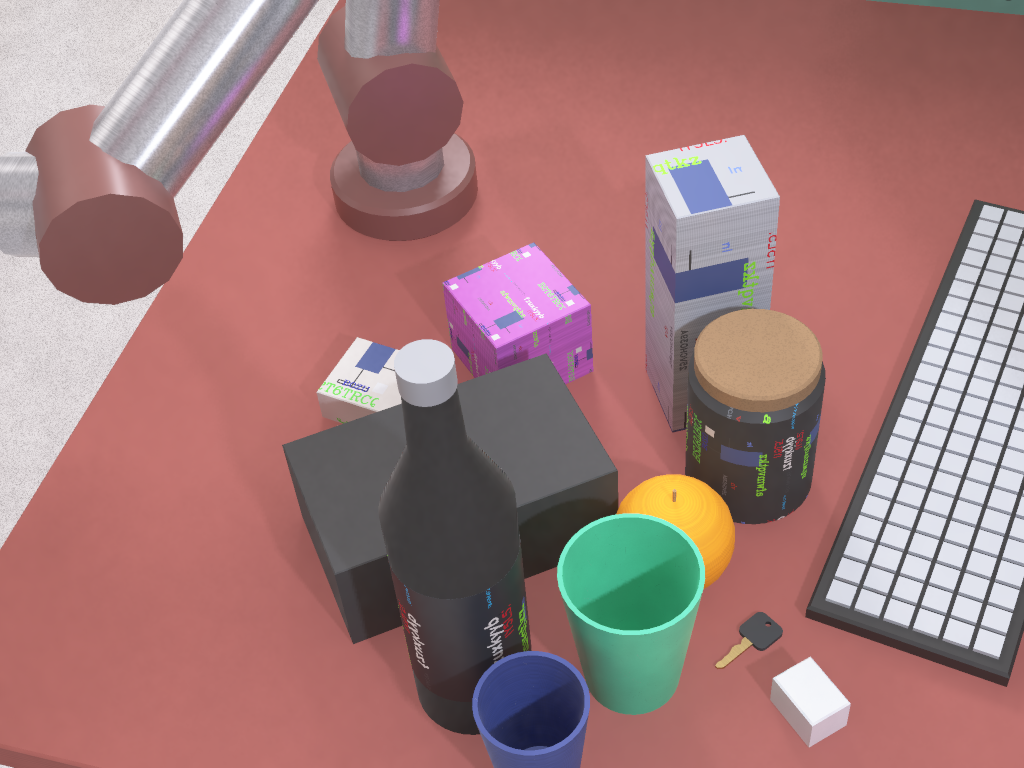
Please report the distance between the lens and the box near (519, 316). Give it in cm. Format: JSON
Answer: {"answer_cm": 106.5}
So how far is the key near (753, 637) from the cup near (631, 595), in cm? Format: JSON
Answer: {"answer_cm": 8.7}
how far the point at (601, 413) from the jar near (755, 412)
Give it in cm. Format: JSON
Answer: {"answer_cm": 18.5}
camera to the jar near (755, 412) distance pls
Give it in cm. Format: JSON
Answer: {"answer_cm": 93.1}
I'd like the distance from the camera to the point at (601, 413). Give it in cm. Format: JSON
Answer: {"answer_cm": 109.3}
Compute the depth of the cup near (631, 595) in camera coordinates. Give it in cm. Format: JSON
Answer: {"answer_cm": 93.4}
